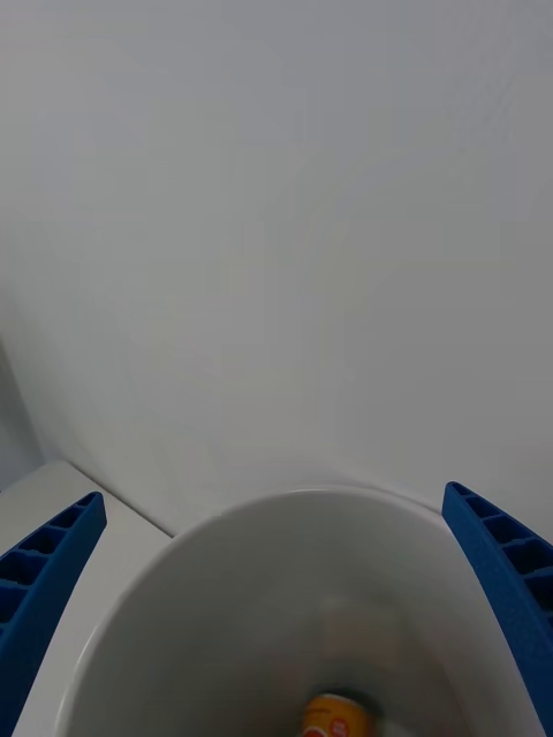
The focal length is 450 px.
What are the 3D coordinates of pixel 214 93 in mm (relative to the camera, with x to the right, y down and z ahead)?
(-31, -142, 231)

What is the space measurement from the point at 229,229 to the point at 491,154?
0.485 ft

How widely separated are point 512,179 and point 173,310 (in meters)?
0.245

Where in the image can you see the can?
(338,716)

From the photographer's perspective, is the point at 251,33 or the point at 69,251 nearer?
the point at 251,33

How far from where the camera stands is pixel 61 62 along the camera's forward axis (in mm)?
289

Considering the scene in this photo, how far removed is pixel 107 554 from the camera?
0.580 m

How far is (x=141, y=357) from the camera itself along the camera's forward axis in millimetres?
412

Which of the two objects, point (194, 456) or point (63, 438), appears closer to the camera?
point (194, 456)

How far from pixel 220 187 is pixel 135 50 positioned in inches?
3.41

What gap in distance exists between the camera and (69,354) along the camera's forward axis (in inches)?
20.13

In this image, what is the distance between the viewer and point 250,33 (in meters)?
0.204

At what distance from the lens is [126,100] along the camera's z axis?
0.270 m

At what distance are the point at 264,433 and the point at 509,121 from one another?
0.250 meters

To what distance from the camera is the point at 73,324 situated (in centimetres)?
46.7

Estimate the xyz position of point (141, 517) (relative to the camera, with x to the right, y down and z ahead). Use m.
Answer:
(-0.184, 0.204, 0.618)

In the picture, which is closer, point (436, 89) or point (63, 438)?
point (436, 89)

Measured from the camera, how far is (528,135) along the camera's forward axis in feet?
0.526
